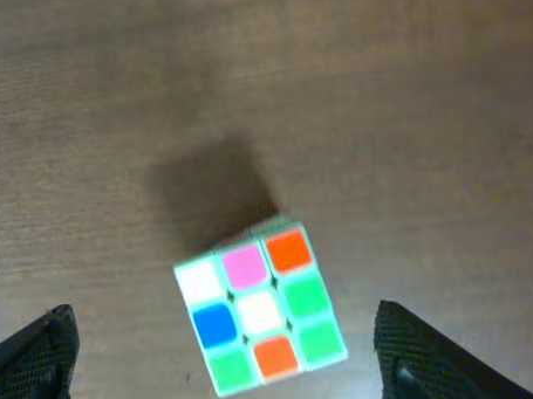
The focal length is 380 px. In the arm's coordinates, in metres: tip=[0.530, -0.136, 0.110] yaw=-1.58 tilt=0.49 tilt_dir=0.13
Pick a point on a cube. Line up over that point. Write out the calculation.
Cube: pixel (251, 286)
Going straight down, the gripper lands at: (225, 285)
Error right in the image ≈ 0.010 m
Error up in the image ≈ 0.000 m
Image right, in the arm's axes = (cos(yaw), sin(yaw)) = (cos(-1.58), sin(-1.58)) = (-0.009, -1.000)
Image up, in the arm's axes = (-sin(yaw), cos(yaw)) = (1.000, -0.009)
Move = error right × image right + error up × image up = 0.010 × (-0.009, -1.000) + 0.000 × (1.000, -0.009) = (0.000, -0.010) m
Goal = tip + move = (0.530, -0.136) + (0.000, -0.010) = (0.530, -0.146) m
Distance to move = √(0.000² + (-0.010)²) = 0.010 m
Lined up to begin with (within 0.02 m)? 0.010 < 0.02, so yes
